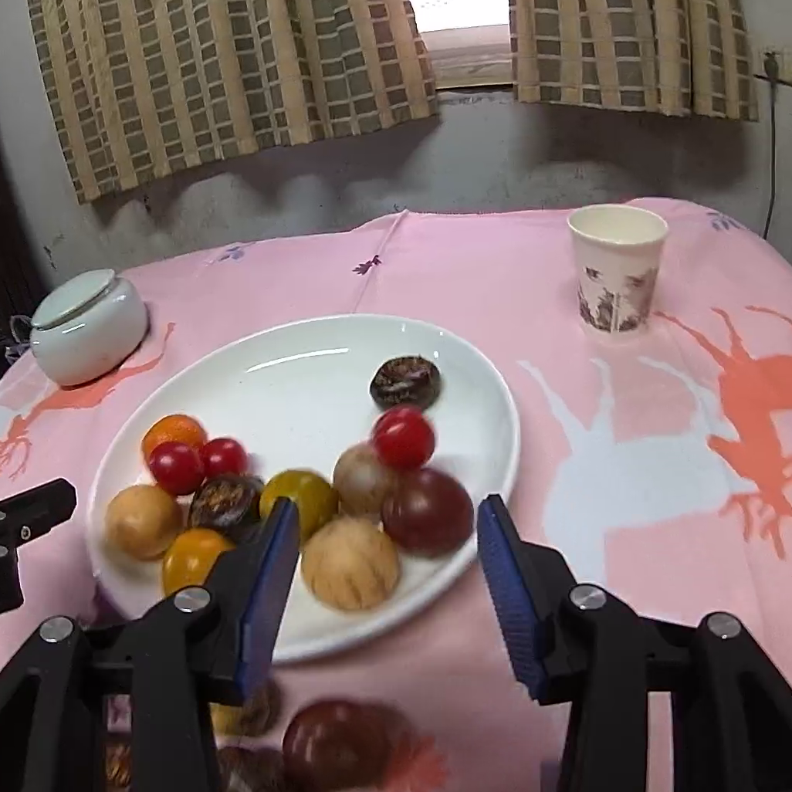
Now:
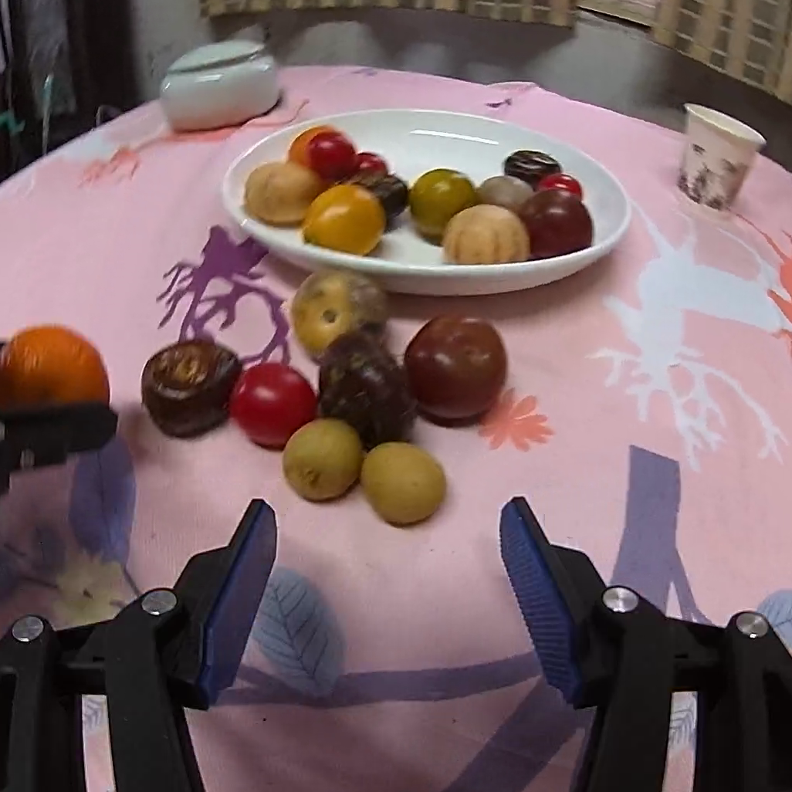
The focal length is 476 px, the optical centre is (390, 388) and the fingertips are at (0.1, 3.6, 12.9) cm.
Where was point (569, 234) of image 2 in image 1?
[436, 529]
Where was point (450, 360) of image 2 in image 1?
[317, 763]
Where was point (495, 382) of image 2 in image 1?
[372, 762]
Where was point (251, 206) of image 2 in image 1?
[114, 547]
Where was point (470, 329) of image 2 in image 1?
[332, 728]
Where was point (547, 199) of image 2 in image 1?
[407, 489]
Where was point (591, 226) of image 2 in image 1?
[465, 502]
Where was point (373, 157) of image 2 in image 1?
[225, 443]
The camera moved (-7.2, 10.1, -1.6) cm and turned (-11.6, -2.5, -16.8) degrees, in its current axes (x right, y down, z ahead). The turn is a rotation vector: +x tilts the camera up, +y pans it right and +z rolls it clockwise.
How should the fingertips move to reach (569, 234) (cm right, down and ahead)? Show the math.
Same point in image 1: (436, 529)
Lens distortion: too large to triangulate
Depth ~ 21.4 cm
Right of the camera ~ 8.8 cm
Down from the camera ~ -7.6 cm
Offset = (right, down, depth) - fingertips = (8.8, -7.6, 21.4) - (0.1, 3.6, 12.9) = (8.7, -11.2, 8.5) cm
Would the fingertips close on that exact spot? no
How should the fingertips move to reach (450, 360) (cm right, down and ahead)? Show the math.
Same point in image 1: (317, 763)
Lens distortion: too large to triangulate
Depth ~ 16.6 cm
Right of the camera = (x - centre x) * depth / focal length = (450 - 390) * 16.6 / 476 = 2.1 cm
Down from the camera = (y - centre y) * depth / focal length = (360 - 388) * 16.6 / 476 = -1.0 cm
Offset = (right, down, depth) - fingertips = (2.1, -1.0, 16.6) - (0.1, 3.6, 12.9) = (2.0, -4.6, 3.7) cm
Would the fingertips close on that exact spot? no
